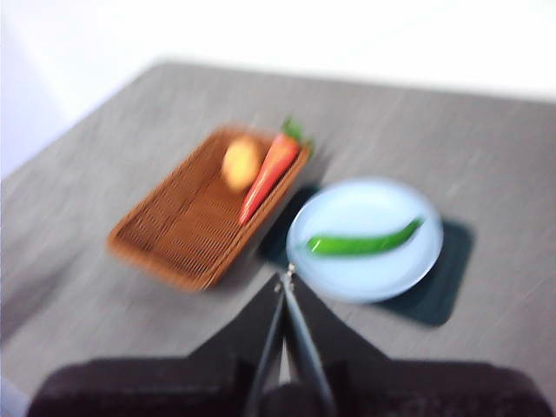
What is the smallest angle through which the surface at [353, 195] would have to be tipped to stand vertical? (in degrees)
59 deg

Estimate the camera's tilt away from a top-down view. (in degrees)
43 deg

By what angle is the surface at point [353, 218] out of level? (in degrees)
3 deg

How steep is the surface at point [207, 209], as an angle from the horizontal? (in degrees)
1 deg

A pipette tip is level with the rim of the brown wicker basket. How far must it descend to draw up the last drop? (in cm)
6 cm

